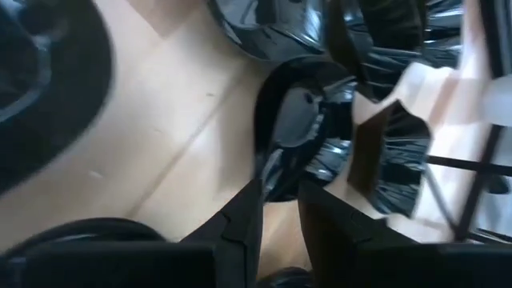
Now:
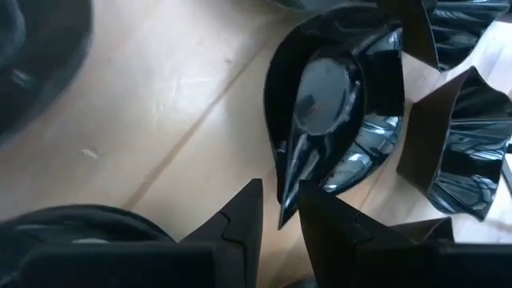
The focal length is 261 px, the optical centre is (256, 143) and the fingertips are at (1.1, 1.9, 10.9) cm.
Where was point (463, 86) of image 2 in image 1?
[393, 112]
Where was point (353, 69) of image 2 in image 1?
[321, 99]
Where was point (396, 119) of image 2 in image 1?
[348, 142]
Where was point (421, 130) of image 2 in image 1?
[363, 147]
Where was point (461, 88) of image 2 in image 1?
[392, 114]
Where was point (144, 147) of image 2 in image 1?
[143, 166]
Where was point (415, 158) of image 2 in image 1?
[359, 170]
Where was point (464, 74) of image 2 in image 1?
[393, 104]
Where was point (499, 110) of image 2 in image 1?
[418, 131]
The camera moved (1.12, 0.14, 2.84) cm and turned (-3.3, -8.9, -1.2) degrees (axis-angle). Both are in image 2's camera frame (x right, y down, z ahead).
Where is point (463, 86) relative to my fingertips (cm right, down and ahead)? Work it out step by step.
In image 1: (393, 112)
Lens distortion: small, but there's too little parallax to triangulate reliably
Depth by eye: about 16.5 cm
Right of the camera: about 13.3 cm
Down from the camera: about -3.7 cm
From the fingertips = (right, down, depth) - fingertips = (13.3, -3.7, 16.5) - (1.1, 1.9, 10.9) = (12.2, -5.6, 5.6) cm
Between the fingers? no
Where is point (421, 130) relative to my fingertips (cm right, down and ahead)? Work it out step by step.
In image 1: (363, 147)
Lens distortion: small
Without the rotation = (363, 147) rotated by (3.3, 8.9, 1.2) degrees = (414, 135)
Shift in x = 414 - 421 = -7 px, too small to triangulate
Depth by eye: about 17.8 cm
Right of the camera = (x - centre x) * depth / focal length = (421 - 256) * 17.8 / 261 = 11.3 cm
Down from the camera = (y - centre y) * depth / focal length = (130 - 143) * 17.8 / 261 = -0.9 cm
From the fingertips = (right, down, depth) - fingertips = (11.3, -0.9, 17.8) - (1.1, 1.9, 10.9) = (10.2, -2.8, 6.9) cm
Between the fingers? no
